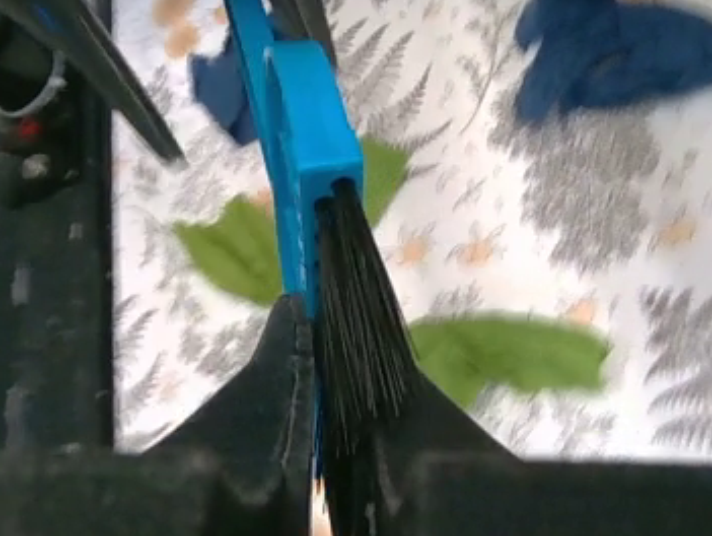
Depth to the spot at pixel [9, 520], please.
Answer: ~3.3 centimetres.
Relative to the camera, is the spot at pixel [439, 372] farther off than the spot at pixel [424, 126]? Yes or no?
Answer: No.
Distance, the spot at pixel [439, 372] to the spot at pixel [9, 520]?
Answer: ~35.2 centimetres.
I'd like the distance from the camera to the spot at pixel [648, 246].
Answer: ~37.3 centimetres.
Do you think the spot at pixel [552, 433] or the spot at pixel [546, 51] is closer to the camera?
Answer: The spot at pixel [552, 433].
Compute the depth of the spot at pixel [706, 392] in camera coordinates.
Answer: ~34.2 centimetres.
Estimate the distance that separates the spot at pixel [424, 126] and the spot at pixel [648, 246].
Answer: ~14.2 centimetres.
